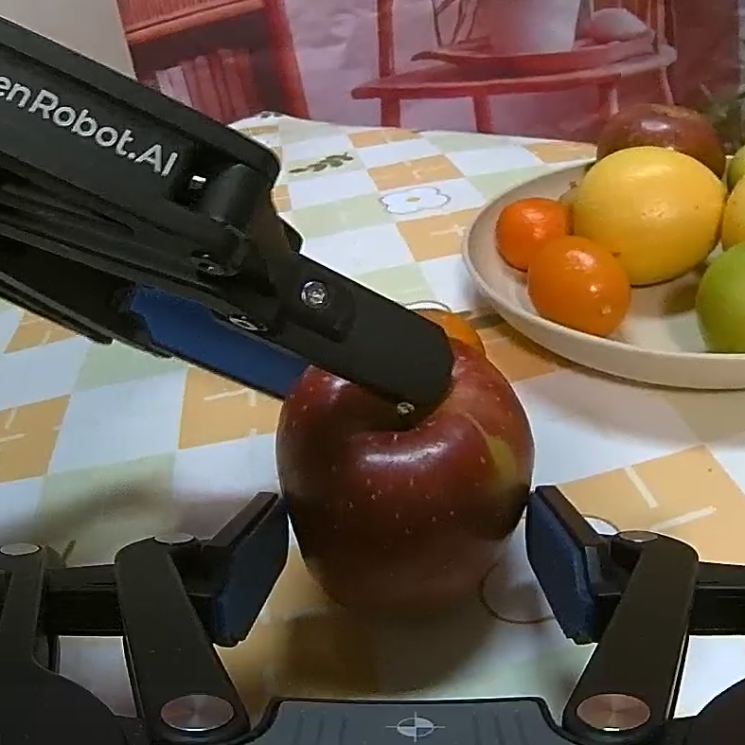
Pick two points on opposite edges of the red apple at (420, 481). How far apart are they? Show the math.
Real span ≈ 4.8 cm
Edge pixels: (288, 504), (532, 463)
Apparent span = sqrt((532 - 288)^2 + (504 - 463)^2) = 247 px
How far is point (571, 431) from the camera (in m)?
0.223
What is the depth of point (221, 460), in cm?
23.6
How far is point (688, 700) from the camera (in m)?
0.124
